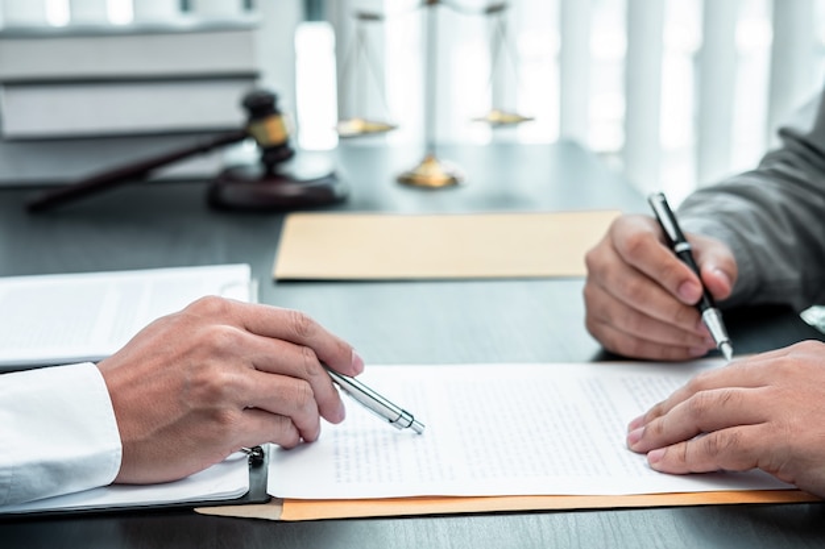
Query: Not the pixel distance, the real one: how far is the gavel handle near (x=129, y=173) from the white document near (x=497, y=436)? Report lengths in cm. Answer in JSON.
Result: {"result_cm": 58.2}
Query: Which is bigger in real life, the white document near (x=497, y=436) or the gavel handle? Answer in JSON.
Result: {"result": "white document"}
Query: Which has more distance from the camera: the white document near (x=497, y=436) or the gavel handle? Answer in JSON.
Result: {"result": "gavel handle"}
